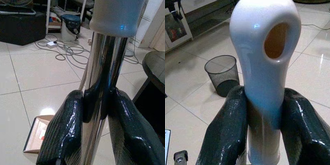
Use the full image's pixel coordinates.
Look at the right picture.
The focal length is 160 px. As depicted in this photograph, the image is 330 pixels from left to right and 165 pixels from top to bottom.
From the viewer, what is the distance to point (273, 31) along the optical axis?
0.211ft

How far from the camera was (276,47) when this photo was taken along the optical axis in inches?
2.64

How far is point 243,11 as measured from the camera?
0.201 ft

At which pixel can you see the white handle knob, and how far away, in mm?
(261, 34), 60 mm

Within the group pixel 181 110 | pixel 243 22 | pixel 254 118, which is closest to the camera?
pixel 243 22

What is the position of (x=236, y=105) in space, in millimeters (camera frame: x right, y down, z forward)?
(-5, 10, 72)

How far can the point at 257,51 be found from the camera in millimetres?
63

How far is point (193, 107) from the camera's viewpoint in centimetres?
121.5

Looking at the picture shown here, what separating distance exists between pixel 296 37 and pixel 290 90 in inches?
1.26

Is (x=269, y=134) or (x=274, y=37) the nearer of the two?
(x=274, y=37)

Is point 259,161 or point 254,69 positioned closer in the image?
point 254,69

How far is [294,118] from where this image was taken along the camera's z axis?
7.2 cm

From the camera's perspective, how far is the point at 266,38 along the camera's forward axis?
64 millimetres

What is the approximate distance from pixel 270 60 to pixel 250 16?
1.8cm

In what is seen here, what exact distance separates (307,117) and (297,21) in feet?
0.128

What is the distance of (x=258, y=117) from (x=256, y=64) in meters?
0.030

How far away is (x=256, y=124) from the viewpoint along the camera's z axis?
86mm

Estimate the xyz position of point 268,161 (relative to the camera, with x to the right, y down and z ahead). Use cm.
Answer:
(1.3, 5.0, 10.6)
